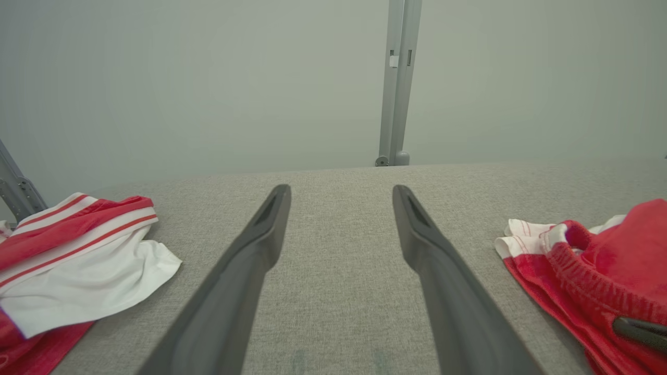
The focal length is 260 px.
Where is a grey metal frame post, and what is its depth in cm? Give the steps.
Position in the image: (398, 83)
Edges: (383, 82), (411, 84)
Span in pixels = sqrt((411 - 383)^2 + (84 - 82)^2) = 28 px
Actual span ≈ 7.1 cm
Depth = focal length * actual span / span in pixels = 260 * 7.1 / 28 = 65.9 cm
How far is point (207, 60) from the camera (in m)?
0.547
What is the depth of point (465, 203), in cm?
28.6
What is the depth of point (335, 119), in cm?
63.7
